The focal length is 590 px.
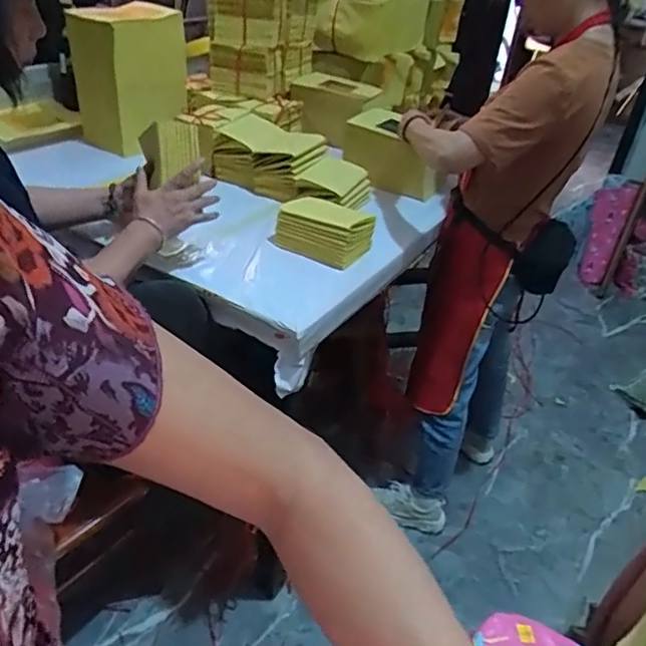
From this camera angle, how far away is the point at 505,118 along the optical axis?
41.19 inches

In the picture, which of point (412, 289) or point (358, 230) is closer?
point (358, 230)

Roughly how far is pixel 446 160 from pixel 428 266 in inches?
21.03

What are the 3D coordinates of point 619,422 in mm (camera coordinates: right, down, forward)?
(999, 336, 1972)

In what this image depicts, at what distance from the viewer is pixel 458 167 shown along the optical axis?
3.672 ft

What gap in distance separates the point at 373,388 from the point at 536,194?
27.08 inches

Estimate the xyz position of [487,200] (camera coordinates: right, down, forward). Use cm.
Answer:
(33.4, -25.0, 119.0)

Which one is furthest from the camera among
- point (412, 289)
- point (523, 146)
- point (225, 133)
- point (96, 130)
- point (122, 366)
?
point (412, 289)

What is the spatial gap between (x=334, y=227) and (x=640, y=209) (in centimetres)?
185.9

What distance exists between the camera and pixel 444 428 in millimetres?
1476

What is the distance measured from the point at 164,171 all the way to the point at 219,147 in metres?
0.39

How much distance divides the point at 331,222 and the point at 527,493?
1.17 m

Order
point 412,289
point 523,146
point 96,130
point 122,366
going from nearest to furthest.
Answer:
point 122,366, point 523,146, point 96,130, point 412,289

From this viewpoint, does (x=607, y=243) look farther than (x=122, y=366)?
Yes

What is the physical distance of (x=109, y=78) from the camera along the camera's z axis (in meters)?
1.44

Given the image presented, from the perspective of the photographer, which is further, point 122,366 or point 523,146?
point 523,146

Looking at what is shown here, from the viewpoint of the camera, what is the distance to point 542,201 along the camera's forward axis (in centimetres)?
120.0

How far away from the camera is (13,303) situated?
0.21 meters

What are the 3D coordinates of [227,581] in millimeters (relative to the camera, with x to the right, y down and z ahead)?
(-239, 644, 1459)

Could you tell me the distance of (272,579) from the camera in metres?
1.45

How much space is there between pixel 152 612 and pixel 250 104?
131.6 cm

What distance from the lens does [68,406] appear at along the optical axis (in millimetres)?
235

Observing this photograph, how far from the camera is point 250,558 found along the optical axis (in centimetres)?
146.7
